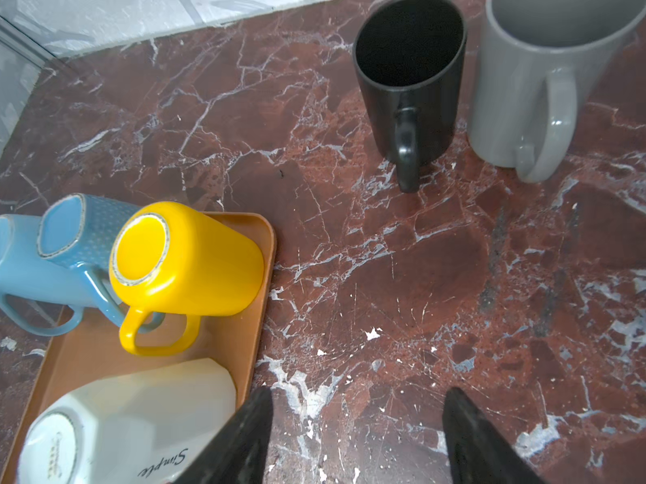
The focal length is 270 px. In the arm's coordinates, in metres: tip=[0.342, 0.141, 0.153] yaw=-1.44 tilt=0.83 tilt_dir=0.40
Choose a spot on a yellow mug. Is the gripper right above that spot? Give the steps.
Yellow mug: at (187, 267)
Going straight down, the gripper lands at: (399, 364)
Gap right in the picture: about -0.136 m
Gap up in the picture: about 0.065 m
Picture right, in the arm's axes = (cos(yaw), sin(yaw)) = (cos(-1.44), sin(-1.44)) = (0.130, -0.991)
Picture up, in the arm's axes = (-sin(yaw), cos(yaw)) = (0.991, 0.130)
Move = gap right * picture right + gap up * picture up = -0.136 * (0.130, -0.991) + 0.065 * (0.991, 0.130) = (0.047, 0.143) m
Goal = tip + move = (0.342, 0.141) + (0.047, 0.143) = (0.389, 0.284) m
Distance to move = sqrt(0.047^2 + 0.143^2) = 0.151 m
Lined up (within 0.02 m)? 0.151 >= 0.02, so no
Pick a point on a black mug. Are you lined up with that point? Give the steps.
Black mug: at (411, 40)
Going straight down, the gripper lands at: (399, 364)
Gap right in the picture: about 0.032 m
Gap up in the picture: about 0.238 m
Picture right, in the arm's axes = (cos(yaw), sin(yaw)) = (cos(-1.44), sin(-1.44)) = (0.130, -0.991)
Picture up, in the arm's axes = (-sin(yaw), cos(yaw)) = (0.991, 0.130)
Move = gap right * picture right + gap up * picture up = 0.032 * (0.130, -0.991) + 0.238 * (0.991, 0.130) = (0.240, -0.001) m
Goal = tip + move = (0.342, 0.141) + (0.240, -0.001) = (0.582, 0.140) m
Distance to move = sqrt(0.240^2 + (-0.001)^2) = 0.240 m
Lined up (within 0.02 m)? 0.240 >= 0.02, so no
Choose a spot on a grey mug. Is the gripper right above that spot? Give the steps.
Grey mug: at (530, 127)
Going straight down, the gripper lands at: (399, 364)
Gap right in the picture: about 0.108 m
Gap up in the picture: about 0.150 m
Picture right, in the arm's axes = (cos(yaw), sin(yaw)) = (cos(-1.44), sin(-1.44)) = (0.130, -0.991)
Picture up, in the arm's axes = (-sin(yaw), cos(yaw)) = (0.991, 0.130)
Move = gap right * picture right + gap up * picture up = 0.108 * (0.130, -0.991) + 0.150 * (0.991, 0.130) = (0.163, -0.088) m
Goal = tip + move = (0.342, 0.141) + (0.163, -0.088) = (0.505, 0.053) m
Distance to move = sqrt(0.163^2 + (-0.088)^2) = 0.185 m
Lined up (within 0.02 m)? 0.185 >= 0.02, so no
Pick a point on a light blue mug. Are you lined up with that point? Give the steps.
Light blue mug: at (81, 223)
Going straight down, the gripper lands at: (399, 364)
Gap right in the picture: about -0.230 m
Gap up in the picture: about 0.101 m
Picture right, in the arm's axes = (cos(yaw), sin(yaw)) = (cos(-1.44), sin(-1.44)) = (0.130, -0.991)
Picture up, in the arm's axes = (-sin(yaw), cos(yaw)) = (0.991, 0.130)
Move = gap right * picture right + gap up * picture up = -0.230 * (0.130, -0.991) + 0.101 * (0.991, 0.130) = (0.070, 0.241) m
Goal = tip + move = (0.342, 0.141) + (0.070, 0.241) = (0.412, 0.382) m
Distance to move = sqrt(0.070^2 + 0.241^2) = 0.251 m
Lined up (within 0.02 m)? 0.251 >= 0.02, so no
